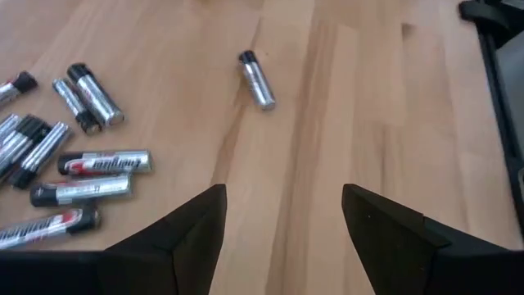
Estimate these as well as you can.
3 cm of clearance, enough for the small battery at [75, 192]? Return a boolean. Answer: true
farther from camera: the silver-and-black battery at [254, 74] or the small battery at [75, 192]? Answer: the silver-and-black battery
